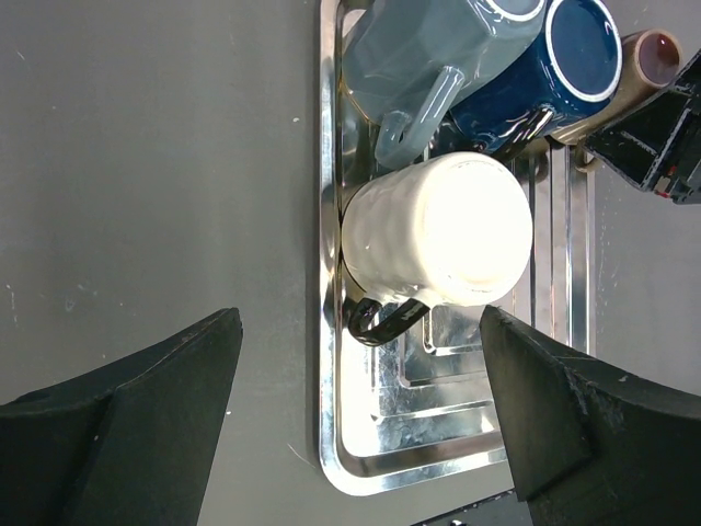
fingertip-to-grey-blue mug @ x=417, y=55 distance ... 0.153 meters.
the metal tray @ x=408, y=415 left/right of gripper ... Right.
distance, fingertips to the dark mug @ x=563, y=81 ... 0.206 meters.
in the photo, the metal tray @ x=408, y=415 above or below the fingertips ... Below.
